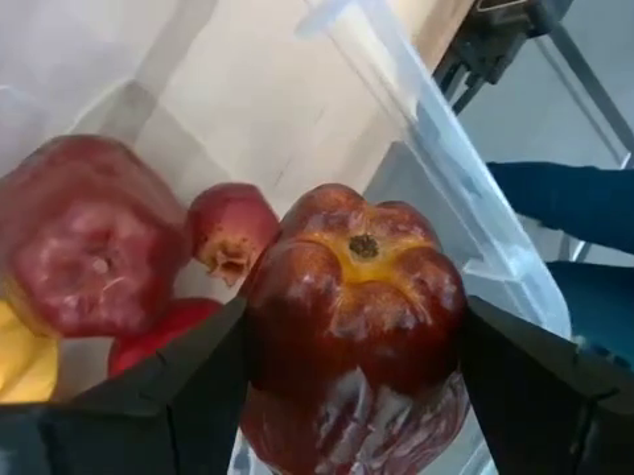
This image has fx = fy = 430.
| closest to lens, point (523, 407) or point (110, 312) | Point (523, 407). |
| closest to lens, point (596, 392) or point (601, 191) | Point (596, 392). |
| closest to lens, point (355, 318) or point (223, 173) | Point (355, 318). |
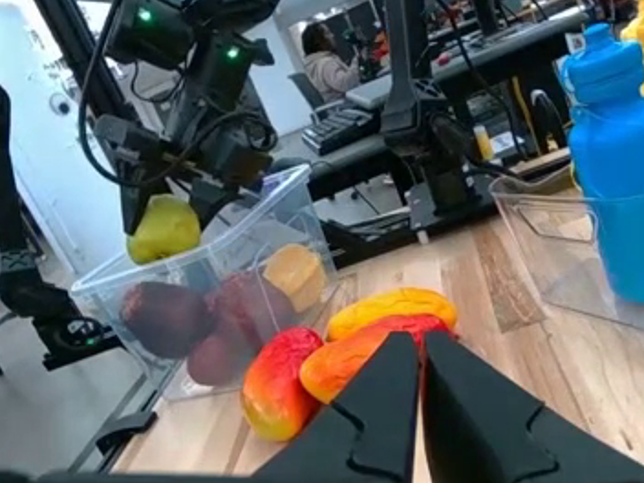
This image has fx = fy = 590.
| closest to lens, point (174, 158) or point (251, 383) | Point (251, 383). |
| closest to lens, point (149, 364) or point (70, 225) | Point (149, 364). |
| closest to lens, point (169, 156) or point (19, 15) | Point (169, 156). |
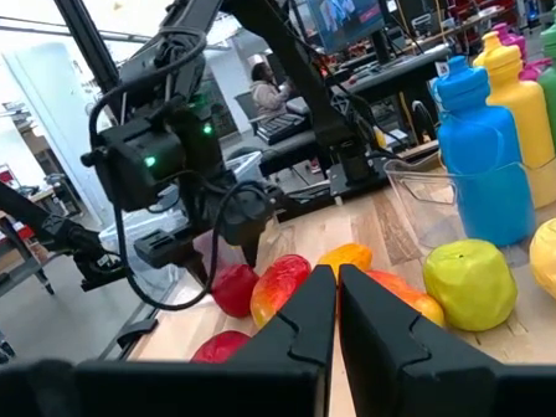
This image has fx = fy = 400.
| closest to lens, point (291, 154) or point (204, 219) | Point (204, 219). |
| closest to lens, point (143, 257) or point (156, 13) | Point (143, 257). |
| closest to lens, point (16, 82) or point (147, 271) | Point (147, 271). |
